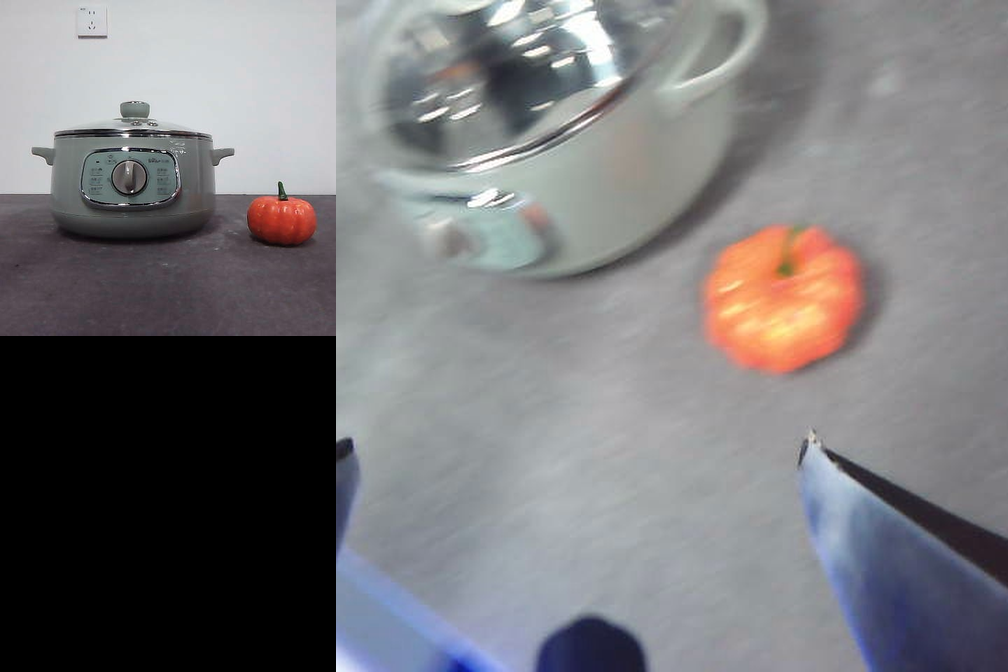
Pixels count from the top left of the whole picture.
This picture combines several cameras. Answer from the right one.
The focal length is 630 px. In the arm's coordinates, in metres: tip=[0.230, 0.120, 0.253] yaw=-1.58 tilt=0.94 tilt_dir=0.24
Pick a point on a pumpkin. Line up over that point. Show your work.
Pumpkin: pixel (783, 297)
Where the gripper would land: (722, 603)
Offset right in the picture: about 0.055 m
Offset up in the picture: about 0.144 m
Picture right, in the arm's axes = (cos(yaw), sin(yaw)) = (cos(-1.58), sin(-1.58)) = (-0.009, -1.000)
Picture up, in the arm's axes = (-sin(yaw), cos(yaw)) = (1.000, -0.009)
Move = offset right * picture right + offset up * picture up = 0.055 * (-0.009, -1.000) + 0.144 * (1.000, -0.009) = (0.144, -0.056) m
Goal = tip + move = (0.230, 0.120) + (0.144, -0.056) = (0.374, 0.064) m
Length of the move = sqrt(0.144^2 + (-0.056)^2) = 0.155 m
Lined up before moving (within 0.02 m)? 0.155 >= 0.02, so no
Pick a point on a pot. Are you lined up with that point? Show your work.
Pot: pixel (584, 184)
Where the gripper would land: (722, 603)
Offset right in the picture: about -0.042 m
Offset up in the picture: about 0.208 m
Picture right, in the arm's axes = (cos(yaw), sin(yaw)) = (cos(-1.58), sin(-1.58)) = (-0.009, -1.000)
Picture up, in the arm's axes = (-sin(yaw), cos(yaw)) = (1.000, -0.009)
Move = offset right * picture right + offset up * picture up = -0.042 * (-0.009, -1.000) + 0.208 * (1.000, -0.009) = (0.208, 0.040) m
Goal = tip + move = (0.230, 0.120) + (0.208, 0.040) = (0.438, 0.160) m
Length of the move = sqrt(0.208^2 + 0.040^2) = 0.212 m
Lined up (within 0.02 m)? 0.212 >= 0.02, so no
